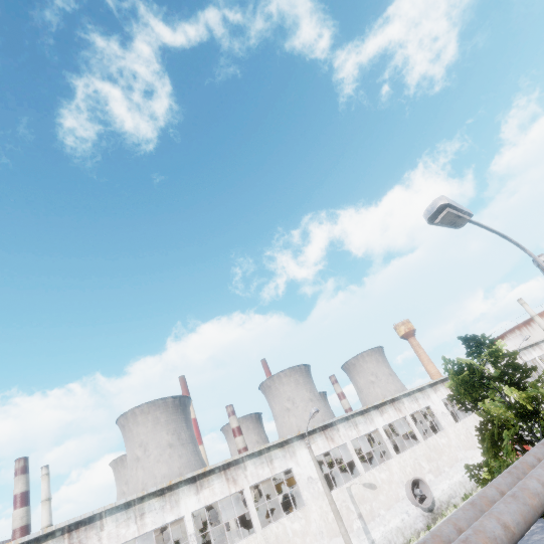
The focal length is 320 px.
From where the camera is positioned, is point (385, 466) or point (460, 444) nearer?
point (385, 466)

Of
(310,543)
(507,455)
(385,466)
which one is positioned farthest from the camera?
(385,466)

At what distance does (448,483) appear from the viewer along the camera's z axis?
90.4 feet

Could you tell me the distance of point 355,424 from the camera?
91.4ft

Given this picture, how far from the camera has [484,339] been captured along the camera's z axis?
41.3ft

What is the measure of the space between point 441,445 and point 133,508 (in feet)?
90.3

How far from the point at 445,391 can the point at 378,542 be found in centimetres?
1866

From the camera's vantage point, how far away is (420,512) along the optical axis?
2479 cm

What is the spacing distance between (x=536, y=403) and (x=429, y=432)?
5101 cm

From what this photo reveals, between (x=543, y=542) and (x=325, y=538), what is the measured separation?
12591 millimetres

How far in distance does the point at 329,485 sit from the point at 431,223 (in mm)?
42943

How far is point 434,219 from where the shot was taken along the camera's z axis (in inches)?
227

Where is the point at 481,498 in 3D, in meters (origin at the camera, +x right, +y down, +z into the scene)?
(4.80, 5.22, 6.95)

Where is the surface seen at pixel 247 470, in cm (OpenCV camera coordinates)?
(-168, 1423, 2210)

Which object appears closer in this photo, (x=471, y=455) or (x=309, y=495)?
(x=309, y=495)

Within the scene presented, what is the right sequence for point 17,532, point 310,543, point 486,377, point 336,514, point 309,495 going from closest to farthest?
point 486,377 < point 336,514 < point 310,543 < point 309,495 < point 17,532

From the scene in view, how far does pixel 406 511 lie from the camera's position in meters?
24.4

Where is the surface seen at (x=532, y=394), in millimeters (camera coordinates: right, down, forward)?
(9079, 4323, 10741)

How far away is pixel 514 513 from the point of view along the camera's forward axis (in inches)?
225

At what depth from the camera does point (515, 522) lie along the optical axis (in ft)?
18.3

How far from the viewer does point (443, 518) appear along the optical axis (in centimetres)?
2451

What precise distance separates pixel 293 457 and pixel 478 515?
65.0ft

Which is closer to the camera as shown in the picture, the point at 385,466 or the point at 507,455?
the point at 507,455
